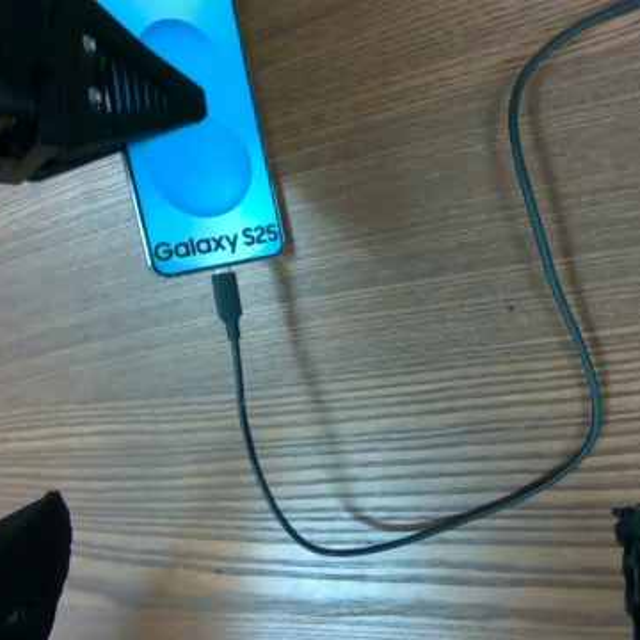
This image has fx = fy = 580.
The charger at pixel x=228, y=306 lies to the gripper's left.
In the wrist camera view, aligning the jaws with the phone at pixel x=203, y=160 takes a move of 7.6 centimetres left and 2.2 centimetres up.
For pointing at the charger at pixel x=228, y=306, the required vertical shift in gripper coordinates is down.
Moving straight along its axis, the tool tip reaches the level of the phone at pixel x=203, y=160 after 23.0 centimetres.
